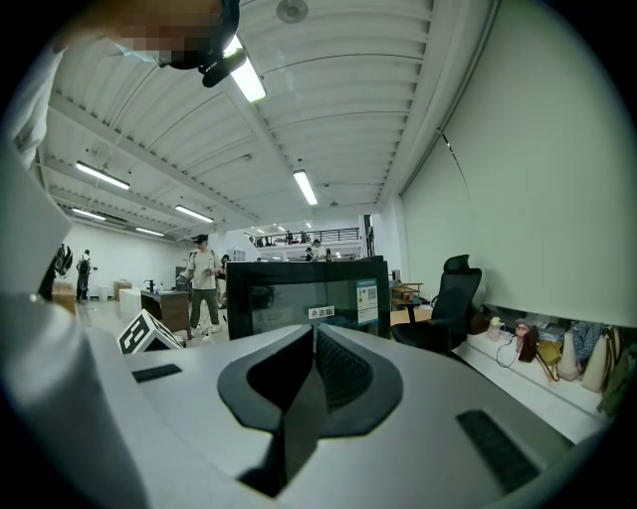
straight-line distance point (244, 132) to the office chair near (453, 298) (centimeters) = 305
